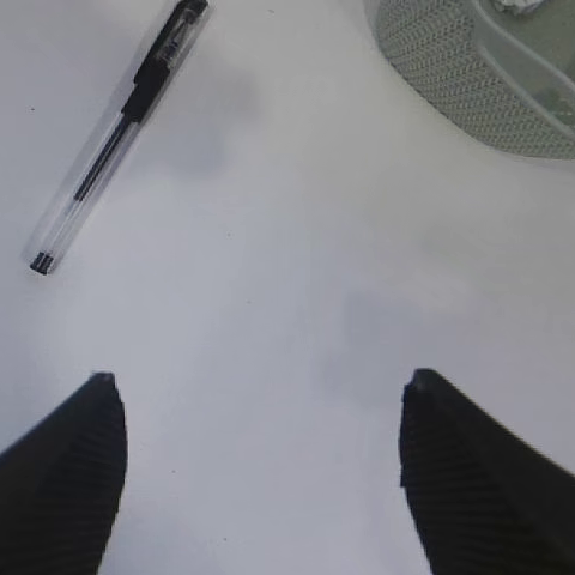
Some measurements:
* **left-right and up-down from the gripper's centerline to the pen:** 3.6 cm left / 5.6 cm up
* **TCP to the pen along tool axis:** 20.3 cm
